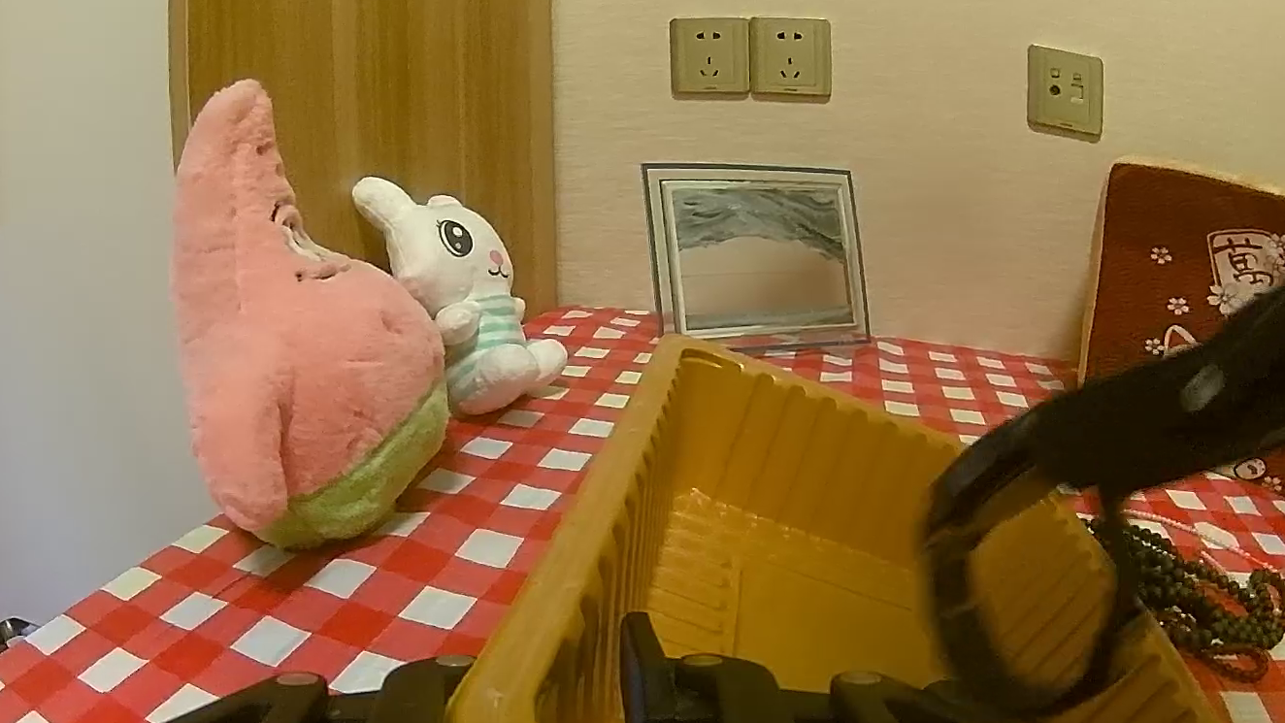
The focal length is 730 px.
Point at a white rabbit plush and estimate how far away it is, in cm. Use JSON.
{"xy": [447, 254], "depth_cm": 47.9}
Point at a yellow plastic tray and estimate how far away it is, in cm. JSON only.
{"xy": [749, 504], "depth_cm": 34.0}
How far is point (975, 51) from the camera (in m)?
0.58
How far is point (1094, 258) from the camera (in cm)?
46.0
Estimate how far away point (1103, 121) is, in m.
0.55
